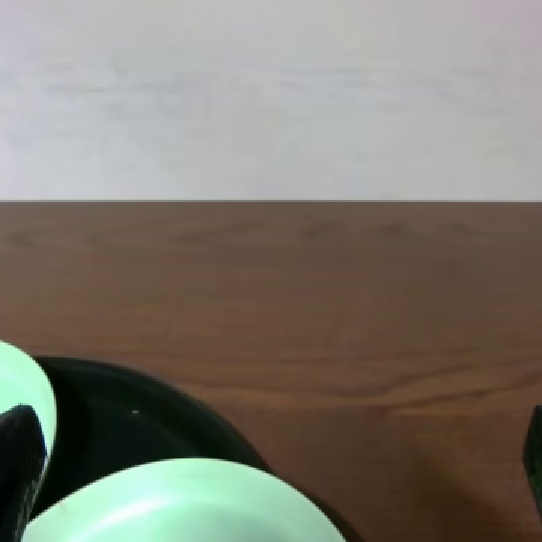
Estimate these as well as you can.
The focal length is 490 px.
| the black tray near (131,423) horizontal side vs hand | Left. |
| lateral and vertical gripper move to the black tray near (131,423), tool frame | 0.093 m left; 0.148 m down. |
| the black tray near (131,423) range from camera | 0.311 m. |
